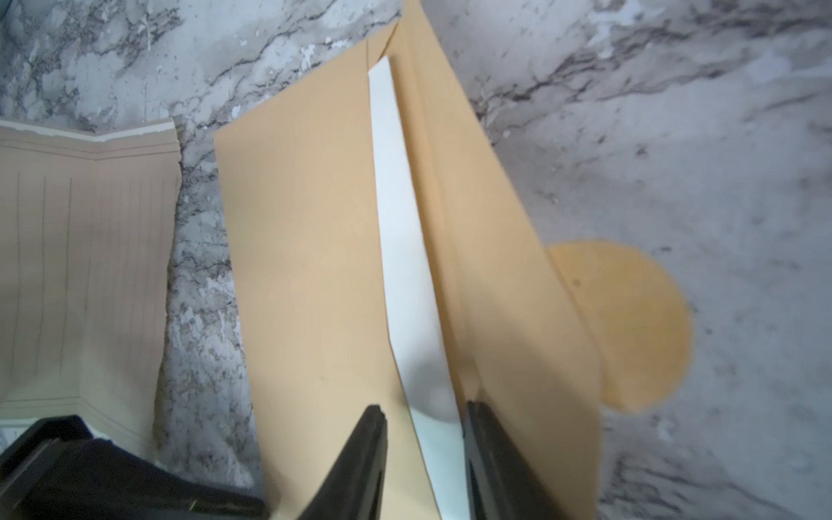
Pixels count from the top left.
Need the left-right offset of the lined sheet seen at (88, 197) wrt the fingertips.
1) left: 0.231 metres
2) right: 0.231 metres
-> 1
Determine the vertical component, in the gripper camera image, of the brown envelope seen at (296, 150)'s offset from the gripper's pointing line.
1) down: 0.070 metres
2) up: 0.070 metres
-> 2
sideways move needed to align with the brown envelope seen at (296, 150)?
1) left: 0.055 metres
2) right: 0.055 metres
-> 1
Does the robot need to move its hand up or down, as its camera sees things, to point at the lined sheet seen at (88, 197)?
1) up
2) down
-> 1
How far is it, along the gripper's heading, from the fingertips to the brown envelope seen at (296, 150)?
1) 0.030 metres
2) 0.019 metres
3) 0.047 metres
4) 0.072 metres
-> 4
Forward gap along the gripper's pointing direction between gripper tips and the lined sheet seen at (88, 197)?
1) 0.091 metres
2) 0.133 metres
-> 2
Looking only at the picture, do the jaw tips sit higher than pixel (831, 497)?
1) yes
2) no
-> 1
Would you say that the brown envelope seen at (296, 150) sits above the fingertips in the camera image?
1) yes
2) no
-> 1
